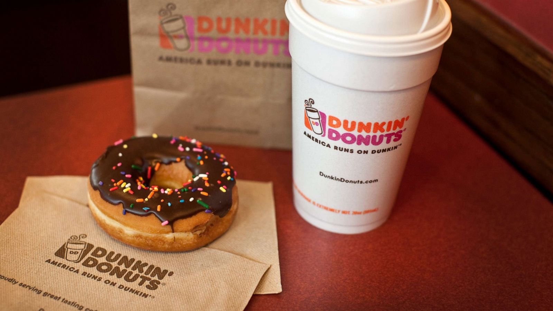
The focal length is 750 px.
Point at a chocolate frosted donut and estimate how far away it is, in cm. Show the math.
Location: (162, 193)
Opposite edges: (90, 186), (236, 199)
Span in pixels = √((236 - 90)² + (199 - 186)²) = 147 px
True span ≈ 9.0 cm
Depth = focal length × true span / span in pixels = 750 × 9.0 / 147 = 45.9 cm
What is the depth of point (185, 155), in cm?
48.3
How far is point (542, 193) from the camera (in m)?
0.533
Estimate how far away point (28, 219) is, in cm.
46.4
